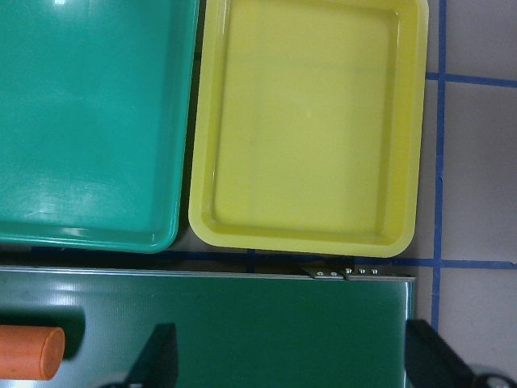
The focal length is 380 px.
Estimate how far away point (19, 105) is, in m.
0.422
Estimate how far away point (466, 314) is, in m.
0.477
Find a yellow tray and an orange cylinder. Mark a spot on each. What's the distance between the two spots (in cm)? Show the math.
Yellow tray: pixel (309, 127), depth ≈ 45.9 cm
Orange cylinder: pixel (31, 349), depth ≈ 33.5 cm
Offset in the image plane ≈ 34.6 cm
Depth offset = 45.9 - 33.5 = 12.4 cm
Distance = sqrt(offset in the image plane^2 + depth offset^2) = sqrt(34.6^2 + 12.4^2) = 36.8 cm
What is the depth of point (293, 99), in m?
0.457
